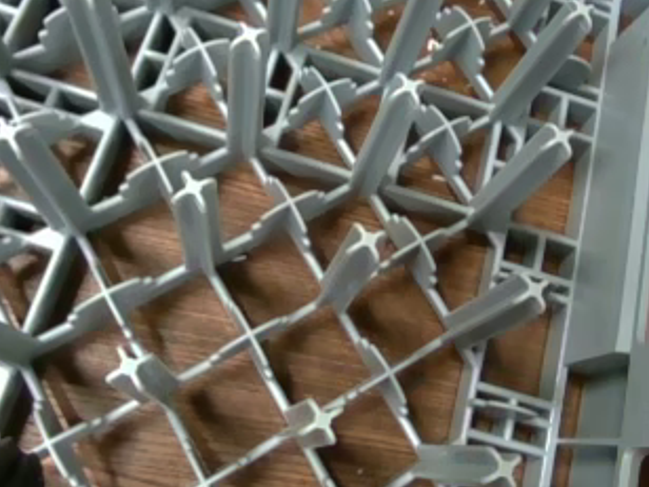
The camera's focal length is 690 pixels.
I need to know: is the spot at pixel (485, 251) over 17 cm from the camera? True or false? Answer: True.
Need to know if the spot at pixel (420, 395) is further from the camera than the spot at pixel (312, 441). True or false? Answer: True.
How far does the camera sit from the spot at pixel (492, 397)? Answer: 27.0 cm.
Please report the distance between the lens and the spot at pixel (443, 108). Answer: 30.5 cm.
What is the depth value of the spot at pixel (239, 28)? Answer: 29.8 cm.
